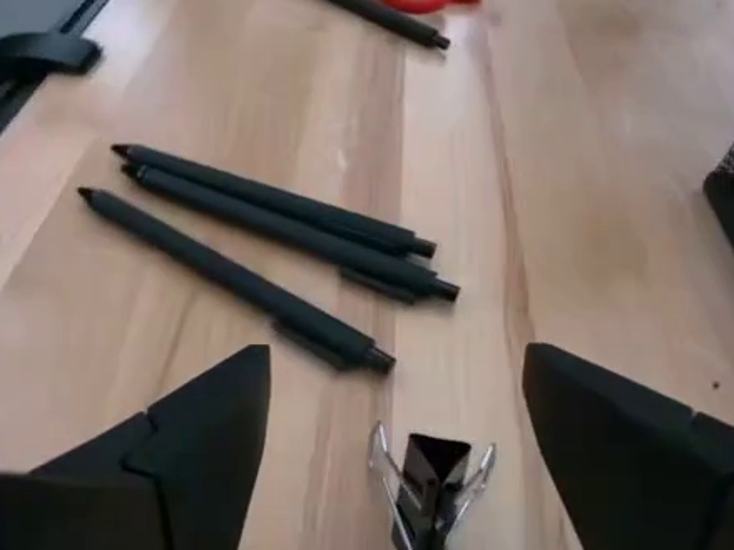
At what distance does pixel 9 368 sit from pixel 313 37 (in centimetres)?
21.9

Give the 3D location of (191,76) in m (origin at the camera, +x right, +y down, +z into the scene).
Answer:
(-0.087, -0.099, 0.263)

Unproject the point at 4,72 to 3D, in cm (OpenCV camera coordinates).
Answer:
(-18.1, -10.1, 25.8)

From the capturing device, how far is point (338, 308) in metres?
0.18

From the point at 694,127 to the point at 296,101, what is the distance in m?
0.19

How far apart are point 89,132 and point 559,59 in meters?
0.24

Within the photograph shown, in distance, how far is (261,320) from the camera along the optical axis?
18.0cm

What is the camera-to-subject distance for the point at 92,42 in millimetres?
267

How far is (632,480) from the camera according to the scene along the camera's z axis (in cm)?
7.3

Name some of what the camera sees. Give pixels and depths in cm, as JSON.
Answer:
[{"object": "black binder clip", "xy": [433, 478], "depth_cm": 11.9}]

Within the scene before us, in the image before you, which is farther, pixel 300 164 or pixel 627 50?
pixel 627 50

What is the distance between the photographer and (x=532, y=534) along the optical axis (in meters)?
0.14

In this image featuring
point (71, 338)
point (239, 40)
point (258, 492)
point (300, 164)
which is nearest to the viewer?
point (258, 492)

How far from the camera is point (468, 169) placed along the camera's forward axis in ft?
0.76

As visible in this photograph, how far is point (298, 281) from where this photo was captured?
19.0 centimetres

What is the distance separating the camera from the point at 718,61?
0.30 meters

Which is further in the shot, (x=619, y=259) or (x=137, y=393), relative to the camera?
(x=619, y=259)

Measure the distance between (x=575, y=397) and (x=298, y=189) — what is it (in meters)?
0.16
